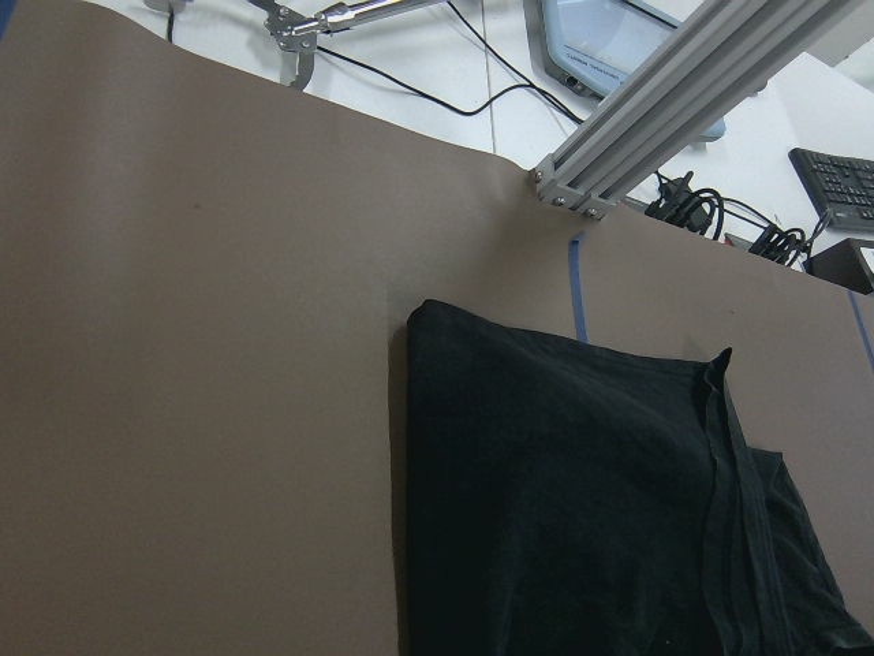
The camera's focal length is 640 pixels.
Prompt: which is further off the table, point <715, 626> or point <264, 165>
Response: point <715, 626>

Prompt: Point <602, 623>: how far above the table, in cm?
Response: 1.8 centimetres

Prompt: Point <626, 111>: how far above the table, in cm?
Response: 10.7 centimetres

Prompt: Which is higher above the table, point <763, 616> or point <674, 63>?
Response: point <674, 63>

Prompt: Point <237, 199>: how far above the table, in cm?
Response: 0.0 centimetres

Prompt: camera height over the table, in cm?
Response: 32.8 centimetres

